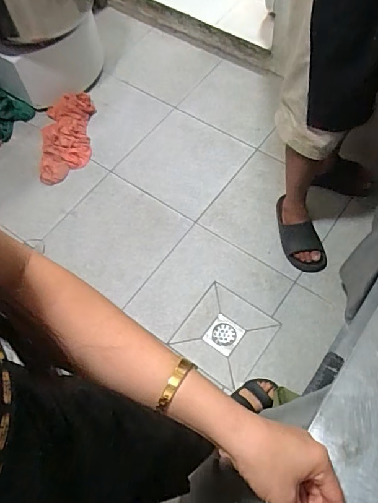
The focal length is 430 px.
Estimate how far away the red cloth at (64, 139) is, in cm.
167.6
